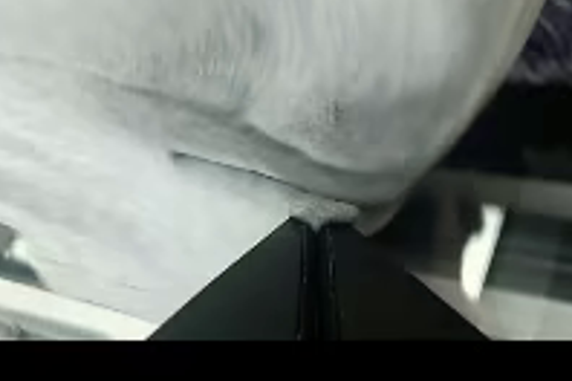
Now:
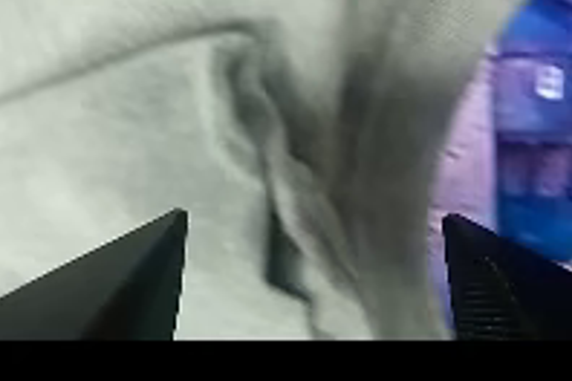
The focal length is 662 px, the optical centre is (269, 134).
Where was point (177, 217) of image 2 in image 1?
on the gripper
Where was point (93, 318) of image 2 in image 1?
on the gripper
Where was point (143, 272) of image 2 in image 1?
on the gripper
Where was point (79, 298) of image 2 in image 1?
on the gripper
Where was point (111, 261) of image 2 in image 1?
on the gripper
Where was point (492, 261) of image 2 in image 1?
on the gripper
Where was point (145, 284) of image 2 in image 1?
on the gripper
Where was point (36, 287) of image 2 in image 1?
on the gripper
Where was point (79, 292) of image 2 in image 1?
on the gripper
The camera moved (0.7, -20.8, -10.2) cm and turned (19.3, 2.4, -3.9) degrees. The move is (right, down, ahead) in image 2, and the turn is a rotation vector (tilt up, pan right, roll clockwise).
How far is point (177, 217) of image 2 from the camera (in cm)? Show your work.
Same point in image 1: it moves with the camera, so can't triangulate
Depth ≈ 16.1 cm
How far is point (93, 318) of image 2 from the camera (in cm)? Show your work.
Same point in image 1: it moves with the camera, so can't triangulate
Depth ≈ 11.4 cm
